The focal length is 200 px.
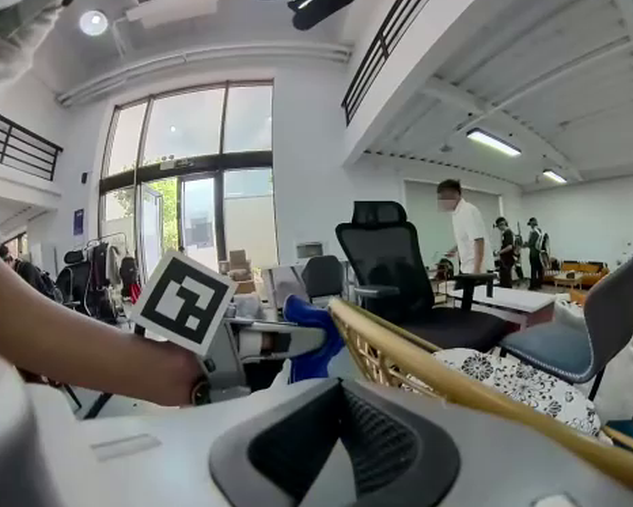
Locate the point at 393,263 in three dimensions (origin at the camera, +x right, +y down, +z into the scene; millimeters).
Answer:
(419, 47, 1074)

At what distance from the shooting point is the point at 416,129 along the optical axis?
262.8 cm

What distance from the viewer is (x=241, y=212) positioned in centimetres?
351.0

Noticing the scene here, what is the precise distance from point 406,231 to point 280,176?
268.4 cm

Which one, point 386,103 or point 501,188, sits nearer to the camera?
point 386,103

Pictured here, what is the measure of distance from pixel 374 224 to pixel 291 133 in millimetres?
2978

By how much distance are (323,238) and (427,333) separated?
280.1 centimetres

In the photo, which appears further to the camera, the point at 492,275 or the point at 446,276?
the point at 446,276

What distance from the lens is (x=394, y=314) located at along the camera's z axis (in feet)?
3.154

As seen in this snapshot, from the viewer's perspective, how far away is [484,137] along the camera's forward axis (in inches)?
78.37

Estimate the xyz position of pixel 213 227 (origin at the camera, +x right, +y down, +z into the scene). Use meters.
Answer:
(-1.764, -0.467, 3.442)

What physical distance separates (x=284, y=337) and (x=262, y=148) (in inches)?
156.24

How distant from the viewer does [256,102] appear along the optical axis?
11.607 feet

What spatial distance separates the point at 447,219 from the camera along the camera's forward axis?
3.832 meters

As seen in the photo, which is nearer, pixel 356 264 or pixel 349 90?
pixel 356 264

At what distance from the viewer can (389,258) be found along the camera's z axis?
3.559ft

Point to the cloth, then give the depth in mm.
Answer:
(323, 355), 224 mm

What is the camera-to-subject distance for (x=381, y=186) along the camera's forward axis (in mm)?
3546
